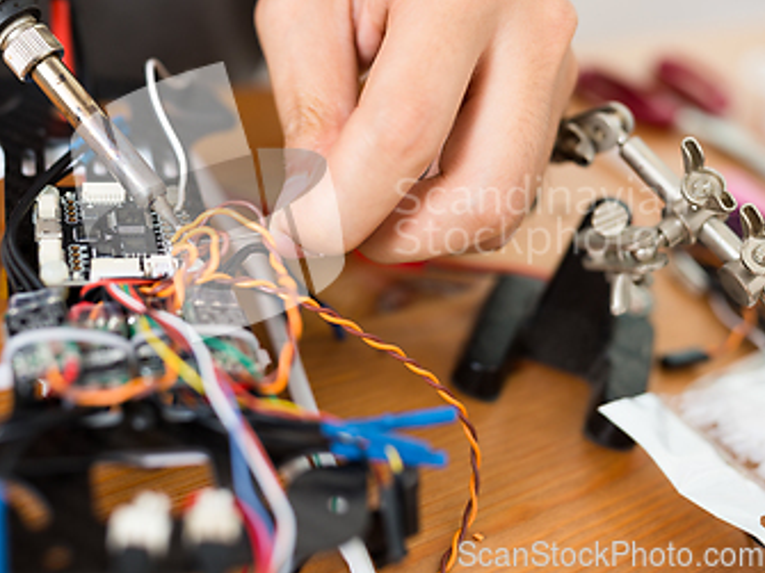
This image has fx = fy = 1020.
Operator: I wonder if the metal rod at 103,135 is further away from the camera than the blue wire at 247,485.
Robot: Yes.
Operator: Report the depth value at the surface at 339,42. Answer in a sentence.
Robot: It's roughly 344 mm from the lens.
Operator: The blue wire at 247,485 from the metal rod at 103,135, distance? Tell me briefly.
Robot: approx 110 mm
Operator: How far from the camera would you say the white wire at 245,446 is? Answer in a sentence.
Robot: That's 239 mm.
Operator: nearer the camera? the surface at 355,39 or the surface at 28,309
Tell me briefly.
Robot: Going with the surface at 28,309.
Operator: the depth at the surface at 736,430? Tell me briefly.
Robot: 333 mm, roughly.
